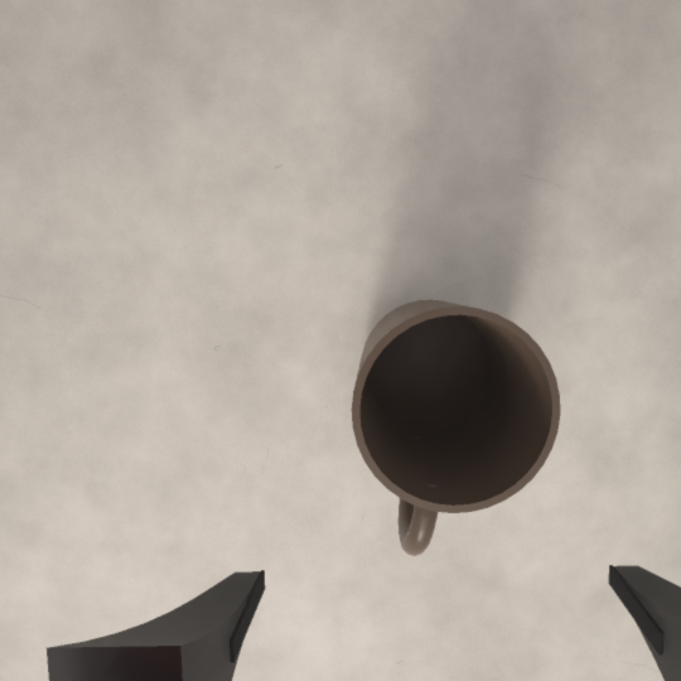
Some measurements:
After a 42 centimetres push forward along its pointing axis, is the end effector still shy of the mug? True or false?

False.

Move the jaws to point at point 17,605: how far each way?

The gripper is lined up with point 17,605 once it moves 22.4 centimetres to the left and 10.9 centimetres down.

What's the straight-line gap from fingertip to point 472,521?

The distance separating point 472,521 from the fingertips is 19.3 centimetres.

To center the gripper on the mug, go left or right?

Compared with the jaws, the mug is off to the right.

